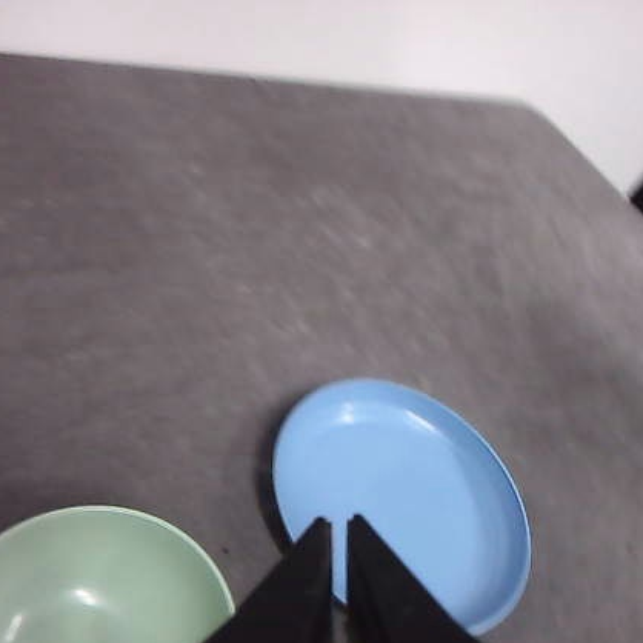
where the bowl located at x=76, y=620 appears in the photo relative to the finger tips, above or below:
below
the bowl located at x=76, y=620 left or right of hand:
left
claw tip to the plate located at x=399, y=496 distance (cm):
39.8
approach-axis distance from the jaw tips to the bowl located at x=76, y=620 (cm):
19.9
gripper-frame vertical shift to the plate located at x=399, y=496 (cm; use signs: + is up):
-19.6
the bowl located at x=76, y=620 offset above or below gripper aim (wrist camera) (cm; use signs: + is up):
-18.5
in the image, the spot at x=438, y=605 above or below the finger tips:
below
